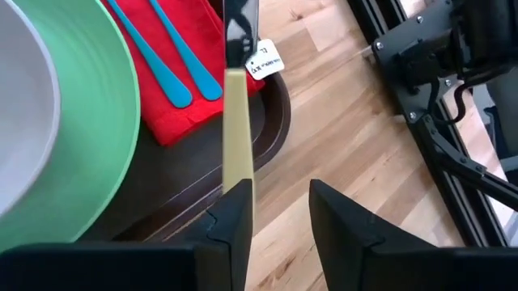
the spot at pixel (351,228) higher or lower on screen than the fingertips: lower
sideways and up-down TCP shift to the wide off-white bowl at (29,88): left: 175 millimetres and up: 32 millimetres
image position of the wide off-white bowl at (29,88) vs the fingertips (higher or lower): higher
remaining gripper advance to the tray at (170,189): 118 millimetres
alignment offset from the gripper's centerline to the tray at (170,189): left: 94 millimetres and down: 63 millimetres
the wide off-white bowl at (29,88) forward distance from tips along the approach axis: 91 millimetres
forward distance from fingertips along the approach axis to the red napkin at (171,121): 132 millimetres
